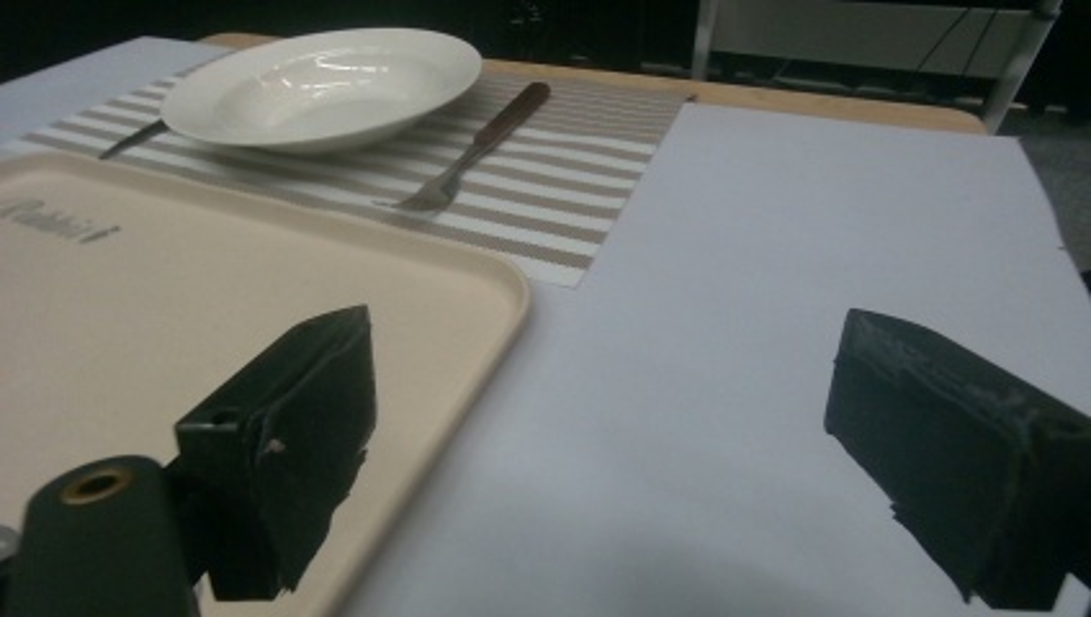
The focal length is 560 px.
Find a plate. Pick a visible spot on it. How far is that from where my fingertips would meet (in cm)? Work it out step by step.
Where the fingertips would meet: pixel (589, 340), depth ≈ 11.2 cm
Plate: pixel (315, 93), depth ≈ 43.5 cm
Forward = object depth - fingertip depth = 43.5 - 11.2 = 32.3 cm
Right of the fingertips ≈ -18.8 cm
Down from the fingertips ≈ -17.4 cm
Straight-line distance = √(forward² + right² + down²) = √(32.3² + (-18.8)² + (-17.4)²) = 41.2 cm
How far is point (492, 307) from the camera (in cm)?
24.9
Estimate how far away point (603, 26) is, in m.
1.757
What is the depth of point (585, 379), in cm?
22.0
